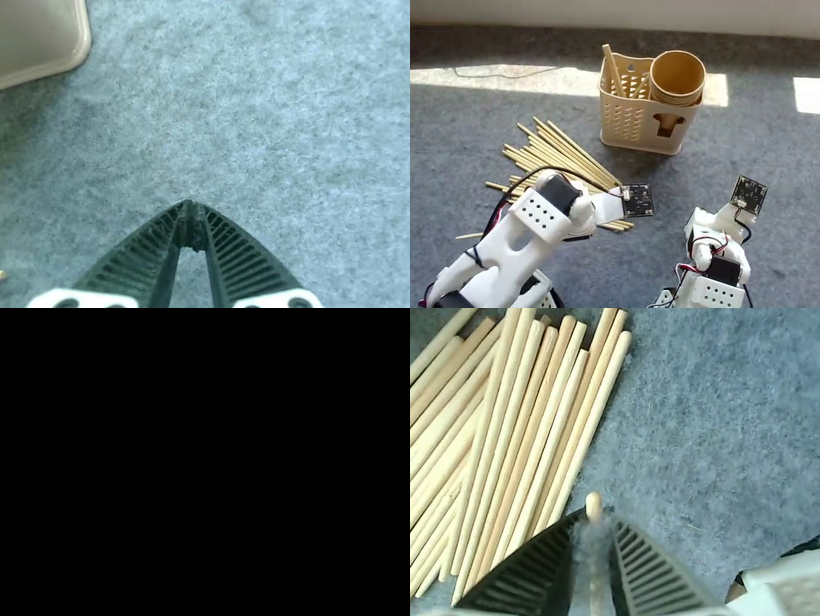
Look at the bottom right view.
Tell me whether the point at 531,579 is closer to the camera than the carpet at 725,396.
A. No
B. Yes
B.
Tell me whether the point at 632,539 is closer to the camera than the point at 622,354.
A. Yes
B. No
A.
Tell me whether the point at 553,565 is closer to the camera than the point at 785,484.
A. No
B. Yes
B.
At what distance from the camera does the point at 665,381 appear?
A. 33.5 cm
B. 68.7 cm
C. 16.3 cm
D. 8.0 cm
C.
